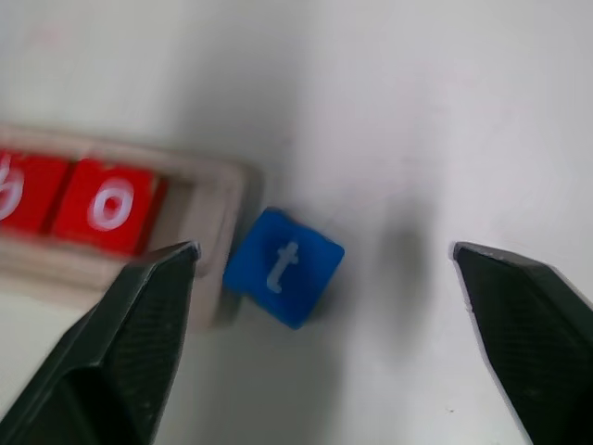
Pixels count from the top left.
Q1. In this picture, how far from the camera is the surface at (270, 327)? [cm]
A1. In camera coordinates, the surface at (270, 327) has a depth of 12.9 cm.

Q2. Straight-line distance, the surface at (442, 92) to the surface at (401, 393)? [cm]
A2. Straight-line distance, the surface at (442, 92) to the surface at (401, 393): 11.2 cm.

Q3. What's the distance between the surface at (388, 191) and the surface at (474, 146)? [cm]
A3. The real-world distance between the surface at (388, 191) and the surface at (474, 146) is approximately 3.7 cm.

Q4. What is the Euclidean distance between the surface at (384, 424) and the surface at (270, 327)? [cm]
A4. The surface at (384, 424) and the surface at (270, 327) are 5.1 cm apart.

Q5. Could you check if the surface at (474, 146) is closer to the camera than 8.5 cm?
A5. Nope

